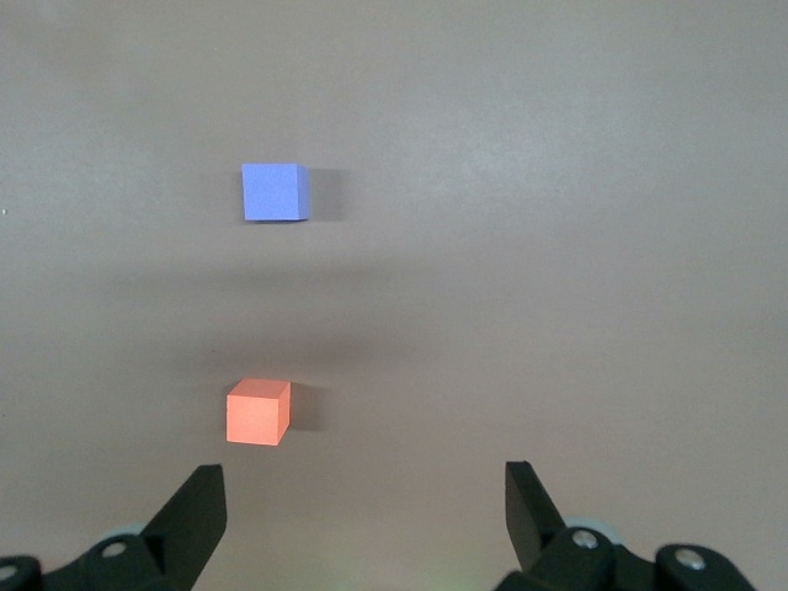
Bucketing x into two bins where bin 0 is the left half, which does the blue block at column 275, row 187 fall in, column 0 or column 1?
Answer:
column 0
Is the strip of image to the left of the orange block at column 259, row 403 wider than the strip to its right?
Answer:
no
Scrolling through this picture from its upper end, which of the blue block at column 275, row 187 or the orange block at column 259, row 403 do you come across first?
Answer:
the blue block
